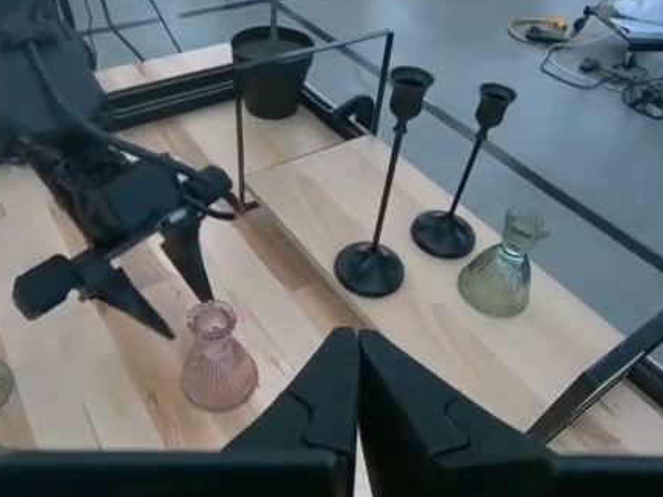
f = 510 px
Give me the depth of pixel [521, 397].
428 millimetres.

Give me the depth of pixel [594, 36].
3373 millimetres.

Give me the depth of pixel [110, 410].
427 millimetres.

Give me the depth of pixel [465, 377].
435 millimetres.

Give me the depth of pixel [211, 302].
405 millimetres.

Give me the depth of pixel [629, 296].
1792 millimetres.

